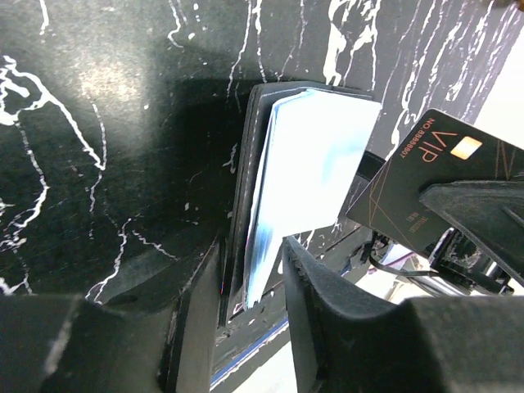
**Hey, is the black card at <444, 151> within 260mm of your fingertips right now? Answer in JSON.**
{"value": true}

